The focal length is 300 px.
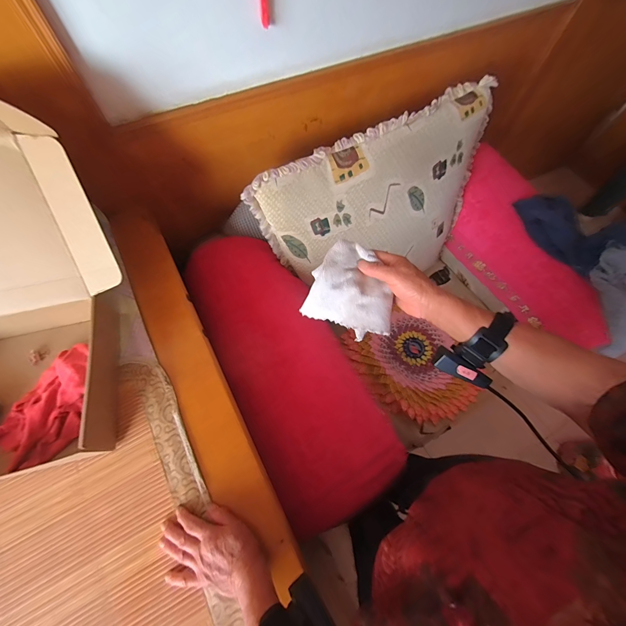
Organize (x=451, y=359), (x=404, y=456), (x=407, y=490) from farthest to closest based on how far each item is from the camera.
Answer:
1. (x=407, y=490)
2. (x=404, y=456)
3. (x=451, y=359)

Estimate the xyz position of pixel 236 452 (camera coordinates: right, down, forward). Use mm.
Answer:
(-126, 230, 493)

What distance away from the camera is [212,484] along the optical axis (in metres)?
0.475

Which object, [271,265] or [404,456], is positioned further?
[271,265]

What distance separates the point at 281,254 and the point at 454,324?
21.02 inches

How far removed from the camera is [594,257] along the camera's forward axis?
760 millimetres

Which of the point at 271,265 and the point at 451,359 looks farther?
the point at 271,265

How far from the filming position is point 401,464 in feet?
2.140

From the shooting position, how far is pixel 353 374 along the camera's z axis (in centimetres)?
73.8

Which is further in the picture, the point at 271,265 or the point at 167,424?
the point at 271,265

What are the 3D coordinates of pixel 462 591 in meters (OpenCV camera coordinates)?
(0.105, 0.195, 0.210)

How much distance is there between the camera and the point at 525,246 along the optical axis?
845 millimetres

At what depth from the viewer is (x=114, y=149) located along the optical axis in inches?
23.27

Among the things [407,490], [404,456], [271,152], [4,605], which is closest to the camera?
[4,605]

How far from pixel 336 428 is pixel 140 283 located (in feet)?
1.664

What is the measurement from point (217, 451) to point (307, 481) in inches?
8.00

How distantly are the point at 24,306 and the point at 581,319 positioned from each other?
121.2cm

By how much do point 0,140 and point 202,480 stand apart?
583 millimetres

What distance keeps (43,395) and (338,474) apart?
0.557 metres

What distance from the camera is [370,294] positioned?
41.1 centimetres

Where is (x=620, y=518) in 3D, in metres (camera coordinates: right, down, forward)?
(0.193, 0.129, 0.188)

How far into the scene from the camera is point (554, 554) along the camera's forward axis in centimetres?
19.3

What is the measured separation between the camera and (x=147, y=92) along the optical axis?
0.543 meters
